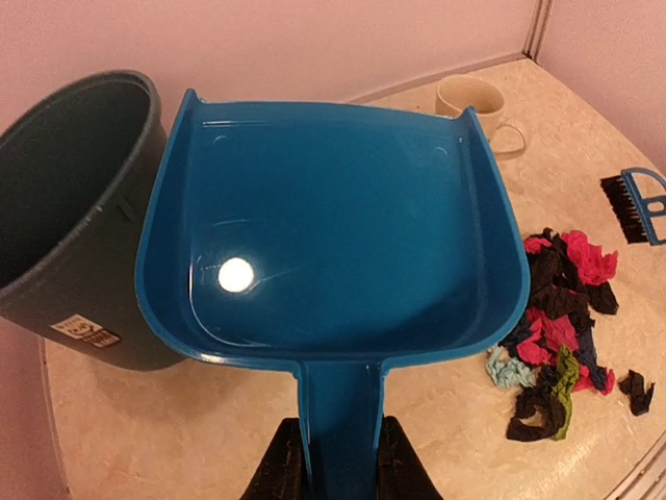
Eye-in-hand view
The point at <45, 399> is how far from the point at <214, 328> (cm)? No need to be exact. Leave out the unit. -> 52
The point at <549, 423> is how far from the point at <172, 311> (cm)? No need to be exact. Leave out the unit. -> 38
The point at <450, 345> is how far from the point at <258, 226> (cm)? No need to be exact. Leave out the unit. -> 7
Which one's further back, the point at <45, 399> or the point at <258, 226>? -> point at <45, 399>
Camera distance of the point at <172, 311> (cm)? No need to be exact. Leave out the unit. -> 10
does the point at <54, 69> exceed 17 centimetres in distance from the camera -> Yes
